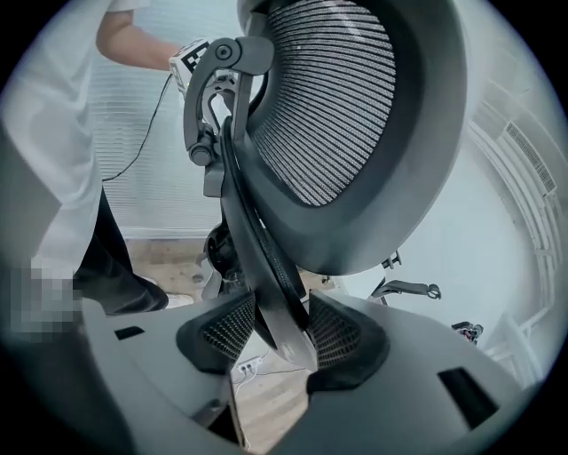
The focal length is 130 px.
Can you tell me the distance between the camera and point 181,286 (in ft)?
2.59

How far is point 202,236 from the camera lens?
108.7 centimetres

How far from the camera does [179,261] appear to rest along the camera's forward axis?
878 mm

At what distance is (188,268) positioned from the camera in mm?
887

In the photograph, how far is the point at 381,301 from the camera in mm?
2048

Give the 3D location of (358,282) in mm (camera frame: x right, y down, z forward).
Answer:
(407, 315, 654)

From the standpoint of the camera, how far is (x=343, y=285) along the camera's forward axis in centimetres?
59.3

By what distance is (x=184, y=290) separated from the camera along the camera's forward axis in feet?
2.58

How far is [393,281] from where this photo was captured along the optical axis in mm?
1474

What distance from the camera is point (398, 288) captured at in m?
1.21

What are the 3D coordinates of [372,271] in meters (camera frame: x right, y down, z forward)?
(0.608, 0.321, 0.805)
